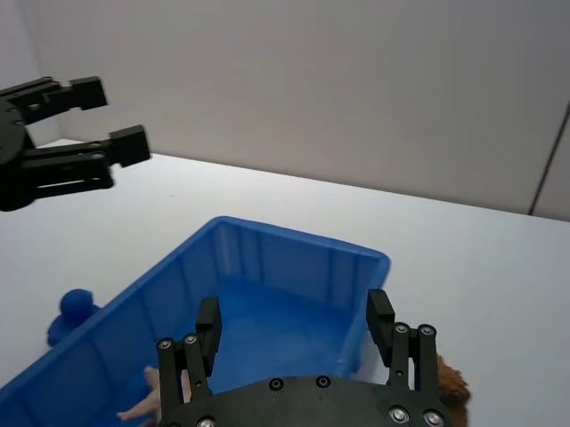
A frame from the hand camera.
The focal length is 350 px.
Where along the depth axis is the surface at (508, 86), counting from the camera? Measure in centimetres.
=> 41.7
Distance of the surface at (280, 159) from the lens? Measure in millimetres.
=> 605
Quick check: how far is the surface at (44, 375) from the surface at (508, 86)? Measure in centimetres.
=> 52.9
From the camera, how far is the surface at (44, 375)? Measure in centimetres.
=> 21.7
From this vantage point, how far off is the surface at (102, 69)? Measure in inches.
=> 26.2
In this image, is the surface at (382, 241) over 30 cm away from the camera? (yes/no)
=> Yes
